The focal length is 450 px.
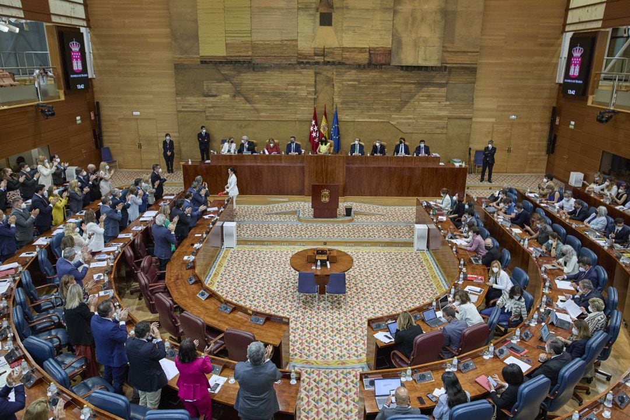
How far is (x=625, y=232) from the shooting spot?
32.3ft

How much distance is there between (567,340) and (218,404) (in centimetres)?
472

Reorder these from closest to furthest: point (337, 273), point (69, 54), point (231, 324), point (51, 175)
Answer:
point (231, 324) < point (337, 273) < point (51, 175) < point (69, 54)

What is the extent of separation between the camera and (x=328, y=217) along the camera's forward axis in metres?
14.1

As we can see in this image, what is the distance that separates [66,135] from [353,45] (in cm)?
1150

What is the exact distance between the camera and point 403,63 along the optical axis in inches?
703

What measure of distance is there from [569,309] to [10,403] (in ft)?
24.4

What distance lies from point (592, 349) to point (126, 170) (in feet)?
60.9

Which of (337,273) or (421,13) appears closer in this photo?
(337,273)

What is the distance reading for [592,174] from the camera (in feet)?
53.2

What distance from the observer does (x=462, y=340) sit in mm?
6328

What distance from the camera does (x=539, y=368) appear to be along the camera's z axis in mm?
5586

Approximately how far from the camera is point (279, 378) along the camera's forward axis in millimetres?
4773

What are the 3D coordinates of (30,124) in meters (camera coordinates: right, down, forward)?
(-9.41, -2.84, 15.02)

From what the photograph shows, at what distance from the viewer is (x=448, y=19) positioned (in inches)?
693

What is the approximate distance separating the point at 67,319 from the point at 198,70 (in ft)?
46.9

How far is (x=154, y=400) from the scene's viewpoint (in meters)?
5.33

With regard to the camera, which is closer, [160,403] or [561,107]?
[160,403]

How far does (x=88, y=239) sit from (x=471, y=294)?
293 inches

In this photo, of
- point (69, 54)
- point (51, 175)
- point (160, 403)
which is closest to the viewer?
point (160, 403)

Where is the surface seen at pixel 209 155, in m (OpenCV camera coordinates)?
(-4.47, -2.29, 19.14)

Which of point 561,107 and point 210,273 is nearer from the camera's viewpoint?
point 210,273

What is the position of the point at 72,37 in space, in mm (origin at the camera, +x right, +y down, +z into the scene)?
(-9083, -6471, 17000)
